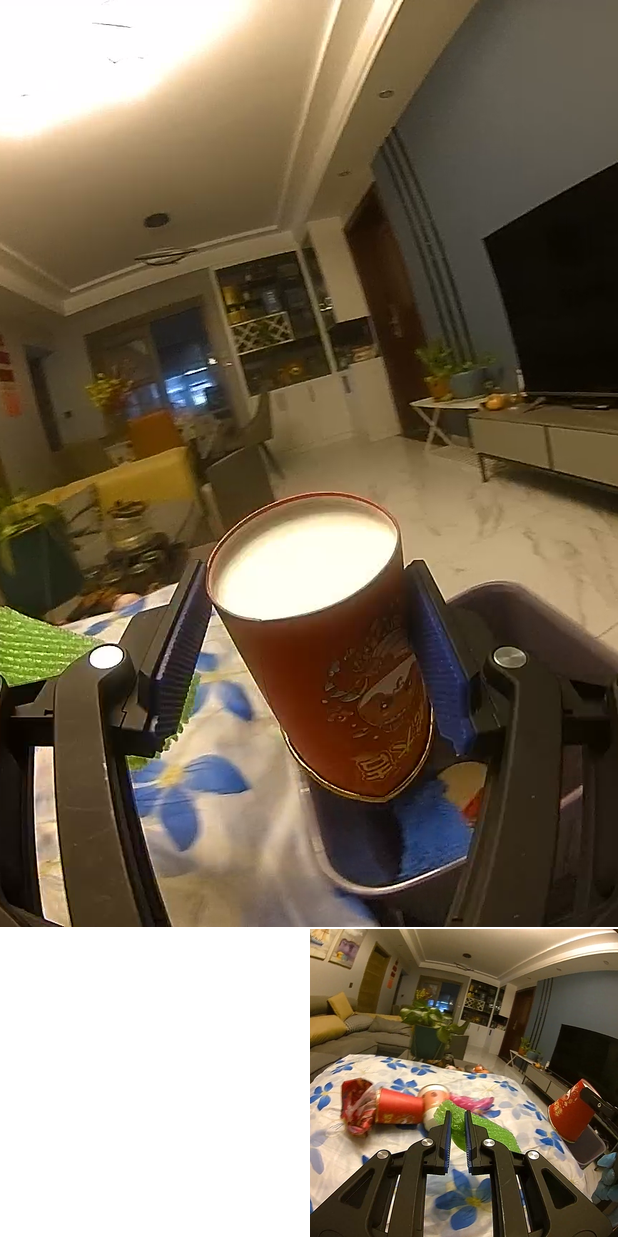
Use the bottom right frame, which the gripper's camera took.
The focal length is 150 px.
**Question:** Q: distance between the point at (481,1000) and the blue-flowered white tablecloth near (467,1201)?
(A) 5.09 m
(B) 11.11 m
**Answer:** A

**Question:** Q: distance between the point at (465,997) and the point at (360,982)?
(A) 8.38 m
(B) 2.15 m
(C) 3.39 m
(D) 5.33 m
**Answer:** C

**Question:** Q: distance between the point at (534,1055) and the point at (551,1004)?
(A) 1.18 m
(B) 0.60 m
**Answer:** A

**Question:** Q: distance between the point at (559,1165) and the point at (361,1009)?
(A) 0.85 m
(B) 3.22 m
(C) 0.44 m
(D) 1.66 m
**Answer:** B

